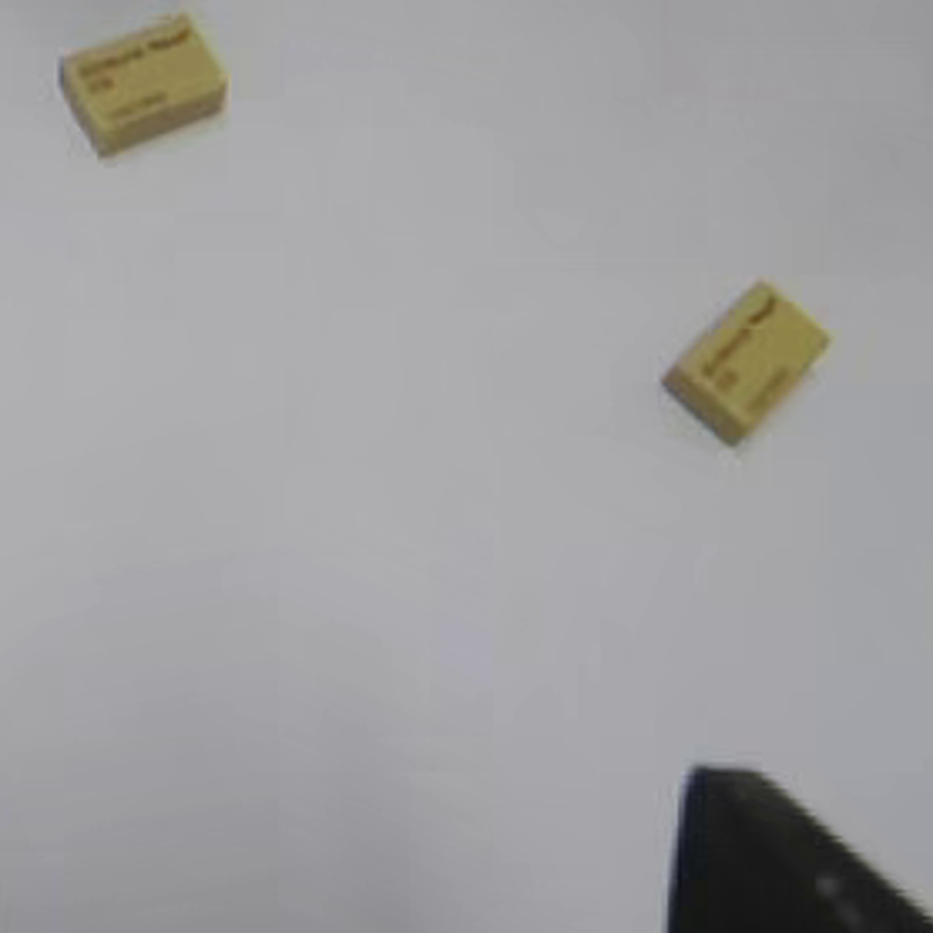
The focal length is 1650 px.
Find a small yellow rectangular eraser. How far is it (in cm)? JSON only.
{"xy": [156, 82], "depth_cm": 36.0}
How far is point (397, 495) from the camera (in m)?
0.347
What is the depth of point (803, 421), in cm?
37.1
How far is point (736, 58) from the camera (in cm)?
40.6
